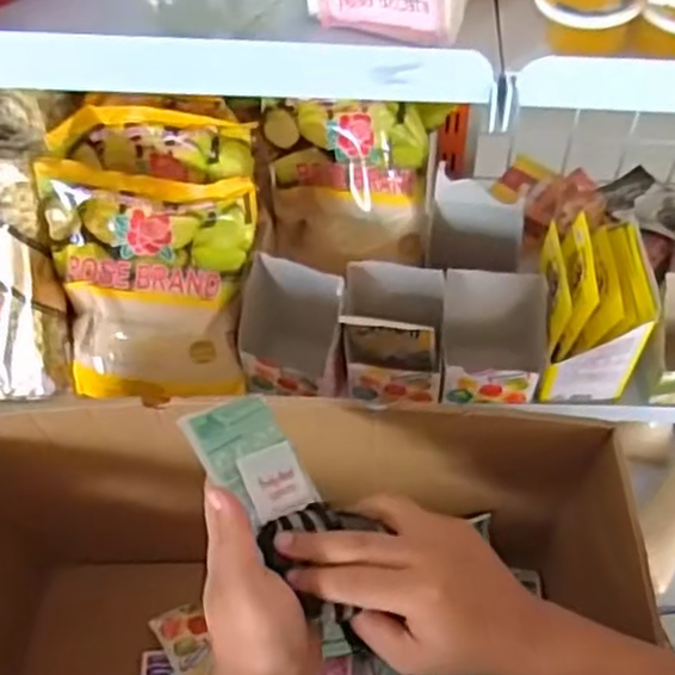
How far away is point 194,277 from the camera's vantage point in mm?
657

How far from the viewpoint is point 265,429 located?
47.2 cm

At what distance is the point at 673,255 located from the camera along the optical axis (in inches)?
28.99

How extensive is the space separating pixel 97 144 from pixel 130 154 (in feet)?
0.089

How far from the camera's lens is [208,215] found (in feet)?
2.187

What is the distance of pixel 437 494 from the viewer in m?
0.622

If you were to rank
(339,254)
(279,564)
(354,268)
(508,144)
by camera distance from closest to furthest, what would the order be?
(279,564) → (354,268) → (339,254) → (508,144)

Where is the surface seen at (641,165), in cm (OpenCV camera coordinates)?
(34.9, -19.6, 85.9)

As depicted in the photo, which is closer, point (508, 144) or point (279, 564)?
point (279, 564)

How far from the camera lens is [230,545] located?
39.9cm

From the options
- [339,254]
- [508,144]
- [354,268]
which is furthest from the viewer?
[508,144]

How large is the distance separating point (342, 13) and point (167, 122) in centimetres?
27.9

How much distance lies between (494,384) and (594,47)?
309mm

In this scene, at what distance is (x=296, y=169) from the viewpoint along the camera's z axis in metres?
0.745

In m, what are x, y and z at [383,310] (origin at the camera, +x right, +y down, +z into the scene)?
(0.043, -0.022, 0.669)

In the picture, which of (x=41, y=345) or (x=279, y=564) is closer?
(x=279, y=564)

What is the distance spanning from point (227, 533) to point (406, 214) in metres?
0.390

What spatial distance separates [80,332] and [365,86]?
38.9cm

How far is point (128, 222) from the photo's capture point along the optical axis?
0.669 m

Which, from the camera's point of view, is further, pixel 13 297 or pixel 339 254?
pixel 339 254

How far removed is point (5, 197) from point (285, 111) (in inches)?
9.45

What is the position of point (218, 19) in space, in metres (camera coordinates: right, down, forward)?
(-0.061, -0.169, 0.443)

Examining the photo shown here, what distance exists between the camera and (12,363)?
2.283ft
